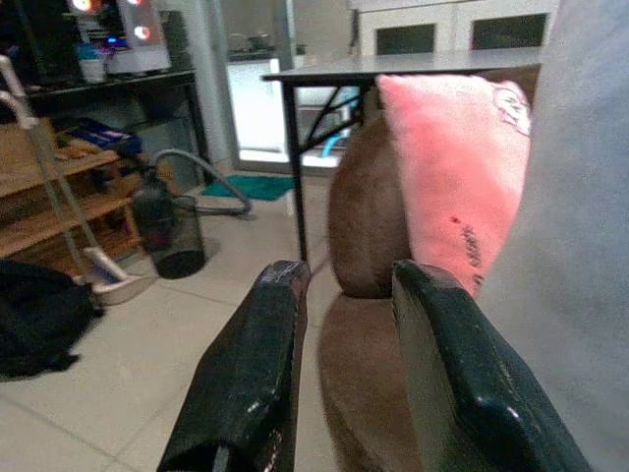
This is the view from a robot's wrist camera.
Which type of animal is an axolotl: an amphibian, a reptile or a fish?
An amphibian
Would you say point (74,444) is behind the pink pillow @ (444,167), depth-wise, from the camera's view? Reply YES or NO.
YES
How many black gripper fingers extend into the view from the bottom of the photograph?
Two fingers
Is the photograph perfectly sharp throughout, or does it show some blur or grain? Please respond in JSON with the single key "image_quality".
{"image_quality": "some blur and grain"}
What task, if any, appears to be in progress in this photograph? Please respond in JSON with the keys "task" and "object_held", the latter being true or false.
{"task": "unclear; the gripper is open and facing a brown seat with a cushion on it", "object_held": false}
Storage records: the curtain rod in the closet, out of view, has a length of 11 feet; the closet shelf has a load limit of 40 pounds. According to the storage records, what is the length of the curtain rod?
11 feet
